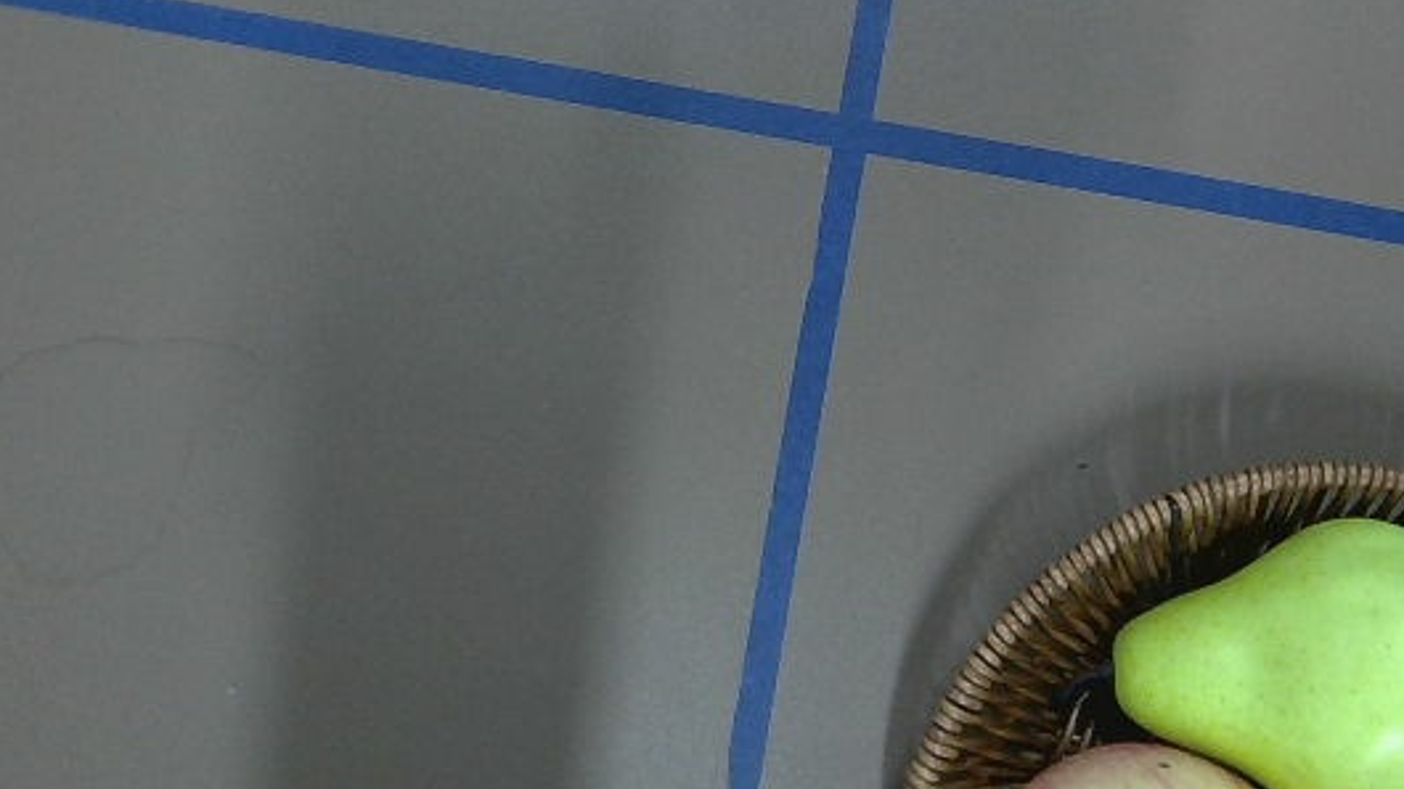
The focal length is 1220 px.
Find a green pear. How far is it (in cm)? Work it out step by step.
Position in the image: (1341, 668)
Opposite edges: (1263, 785), (1399, 527)
Span in the image = sqrt((1399 - 1263)**2 + (785 - 527)**2) = 292 px
Actual span ~ 7.1 cm
Distance = focal length * actual span / span in the image = 1220 * 7.1 / 292 = 29.7 cm
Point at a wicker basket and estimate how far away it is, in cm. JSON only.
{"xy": [1013, 716], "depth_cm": 32.8}
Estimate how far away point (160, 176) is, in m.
0.348
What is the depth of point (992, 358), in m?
0.354
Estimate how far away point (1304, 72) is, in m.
0.362
